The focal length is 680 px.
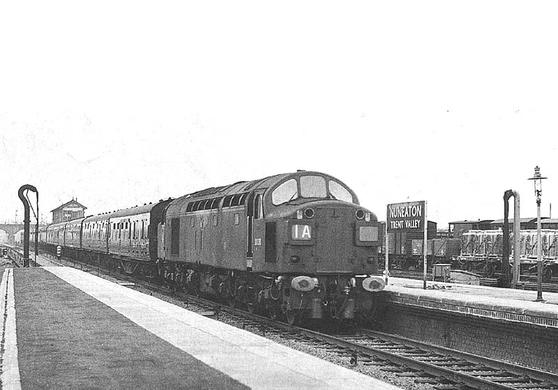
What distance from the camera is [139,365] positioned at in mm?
8914

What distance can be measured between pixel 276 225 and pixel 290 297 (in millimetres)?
1677

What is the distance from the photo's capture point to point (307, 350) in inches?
525

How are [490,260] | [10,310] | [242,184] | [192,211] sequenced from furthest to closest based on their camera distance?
1. [490,260]
2. [192,211]
3. [242,184]
4. [10,310]

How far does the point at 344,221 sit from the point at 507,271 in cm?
1321

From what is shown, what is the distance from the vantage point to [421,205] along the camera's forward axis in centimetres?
2212

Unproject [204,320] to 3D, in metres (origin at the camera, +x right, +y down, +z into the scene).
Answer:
(-1.55, 2.61, 14.12)

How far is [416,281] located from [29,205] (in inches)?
918

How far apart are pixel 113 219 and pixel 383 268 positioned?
1906 centimetres

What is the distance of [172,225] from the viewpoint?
2542 cm

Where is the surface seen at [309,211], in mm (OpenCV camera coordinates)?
(705, 381, 15750)

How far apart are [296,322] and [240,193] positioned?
3734 millimetres

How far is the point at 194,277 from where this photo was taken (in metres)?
23.4

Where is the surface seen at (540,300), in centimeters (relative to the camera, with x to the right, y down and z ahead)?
(676, 273, 1753)

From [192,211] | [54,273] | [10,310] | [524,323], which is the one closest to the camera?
[524,323]

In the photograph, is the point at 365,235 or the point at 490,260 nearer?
the point at 365,235

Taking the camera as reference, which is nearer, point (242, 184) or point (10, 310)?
point (10, 310)

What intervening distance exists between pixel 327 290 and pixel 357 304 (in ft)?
2.65

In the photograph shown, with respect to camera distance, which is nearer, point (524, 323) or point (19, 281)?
point (524, 323)

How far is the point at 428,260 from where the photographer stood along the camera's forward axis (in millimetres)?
47562

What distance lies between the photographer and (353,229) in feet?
53.2

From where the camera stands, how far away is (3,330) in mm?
12305

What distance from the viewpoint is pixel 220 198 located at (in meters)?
20.0
